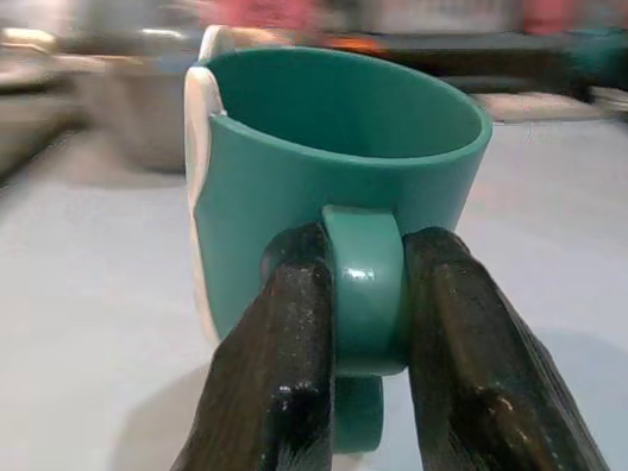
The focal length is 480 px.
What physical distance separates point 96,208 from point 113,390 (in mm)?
210

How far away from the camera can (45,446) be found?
0.191 m

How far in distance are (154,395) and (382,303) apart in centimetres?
16.6

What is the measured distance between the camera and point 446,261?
3.00 inches

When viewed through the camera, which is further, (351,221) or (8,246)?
(8,246)

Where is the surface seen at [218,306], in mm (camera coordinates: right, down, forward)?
(-27, 20, 141)

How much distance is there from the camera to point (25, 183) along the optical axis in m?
0.437

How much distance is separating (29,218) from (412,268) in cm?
37.4

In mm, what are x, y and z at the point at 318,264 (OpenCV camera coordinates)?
(1, 5, 77)

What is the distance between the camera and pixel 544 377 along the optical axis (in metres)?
0.060

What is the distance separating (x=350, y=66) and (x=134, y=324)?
17.7 centimetres

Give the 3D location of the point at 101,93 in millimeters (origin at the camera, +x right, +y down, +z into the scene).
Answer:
(-165, -111, 383)

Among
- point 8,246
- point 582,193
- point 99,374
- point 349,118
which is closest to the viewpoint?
point 349,118

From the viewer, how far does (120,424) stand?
0.200 m

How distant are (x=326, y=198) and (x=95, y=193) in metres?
0.368

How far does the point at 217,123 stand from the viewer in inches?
4.07

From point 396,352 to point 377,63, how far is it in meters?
0.105

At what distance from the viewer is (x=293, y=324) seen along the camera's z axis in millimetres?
64

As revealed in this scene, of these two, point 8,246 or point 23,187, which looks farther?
point 23,187

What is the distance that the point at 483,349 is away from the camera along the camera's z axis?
0.061m

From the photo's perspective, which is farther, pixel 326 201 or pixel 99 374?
pixel 99 374

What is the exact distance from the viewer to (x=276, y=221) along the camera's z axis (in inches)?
4.10

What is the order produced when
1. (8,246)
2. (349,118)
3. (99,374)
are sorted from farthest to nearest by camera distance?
(8,246), (99,374), (349,118)
